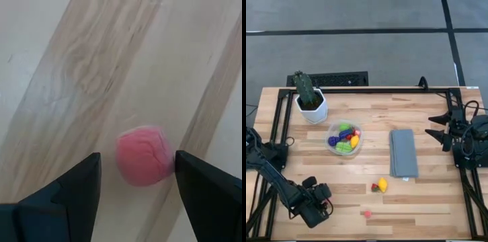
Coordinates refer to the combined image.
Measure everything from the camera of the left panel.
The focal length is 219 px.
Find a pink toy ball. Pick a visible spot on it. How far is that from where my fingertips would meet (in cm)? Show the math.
Where the fingertips would meet: at (137, 161), depth ~ 11.0 cm
Pink toy ball: at (144, 157), depth ~ 11.4 cm
Forward = object depth - fingertip depth = 11.4 - 11.0 = 0.4 cm
Right of the fingertips ~ 0.4 cm
Down from the fingertips ~ -0.1 cm
Distance = sqrt(forward**2 + right**2 + down**2) = sqrt(0.4**2 + 0.4**2 + (-0.1)**2) = 0.6 cm
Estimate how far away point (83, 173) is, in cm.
7.9
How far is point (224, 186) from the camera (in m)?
0.067
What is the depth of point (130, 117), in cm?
12.0
